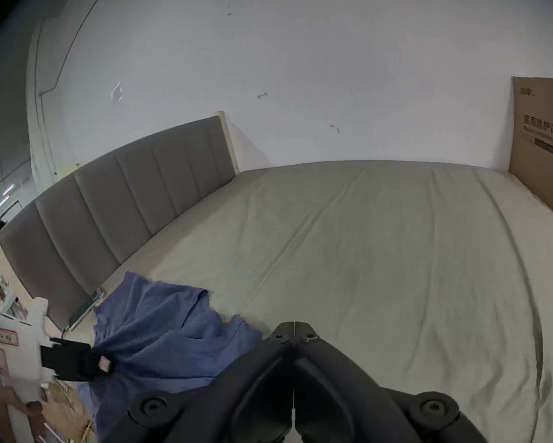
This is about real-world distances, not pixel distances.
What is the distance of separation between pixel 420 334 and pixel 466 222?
0.329 metres

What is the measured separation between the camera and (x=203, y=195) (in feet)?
3.049

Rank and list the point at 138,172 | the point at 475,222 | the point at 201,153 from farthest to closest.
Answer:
the point at 201,153
the point at 138,172
the point at 475,222

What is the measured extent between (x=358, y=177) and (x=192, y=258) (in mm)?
604

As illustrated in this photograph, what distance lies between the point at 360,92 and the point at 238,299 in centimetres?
91.4

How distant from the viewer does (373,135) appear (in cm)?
80.9

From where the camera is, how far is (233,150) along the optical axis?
1142 mm

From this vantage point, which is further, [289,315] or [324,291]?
[324,291]

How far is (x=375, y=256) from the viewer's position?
337 mm

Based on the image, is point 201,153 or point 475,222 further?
point 201,153

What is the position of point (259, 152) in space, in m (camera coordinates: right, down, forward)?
(-0.097, -0.382, 1.096)

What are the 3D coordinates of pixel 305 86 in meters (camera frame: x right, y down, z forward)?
(0.122, -0.629, 0.816)

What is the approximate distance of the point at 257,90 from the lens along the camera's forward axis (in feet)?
2.984

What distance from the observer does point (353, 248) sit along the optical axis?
370mm

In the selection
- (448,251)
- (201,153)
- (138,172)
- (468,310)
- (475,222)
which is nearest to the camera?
(468,310)

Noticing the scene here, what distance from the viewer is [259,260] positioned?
1.343ft

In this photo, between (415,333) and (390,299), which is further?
(390,299)

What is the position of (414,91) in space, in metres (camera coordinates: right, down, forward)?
(0.564, -0.571, 0.622)

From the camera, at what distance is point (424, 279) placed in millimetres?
258

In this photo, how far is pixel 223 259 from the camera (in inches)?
17.40

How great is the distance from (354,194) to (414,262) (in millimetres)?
317

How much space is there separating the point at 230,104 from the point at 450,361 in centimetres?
127.6

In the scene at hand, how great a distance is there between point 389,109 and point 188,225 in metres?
0.939
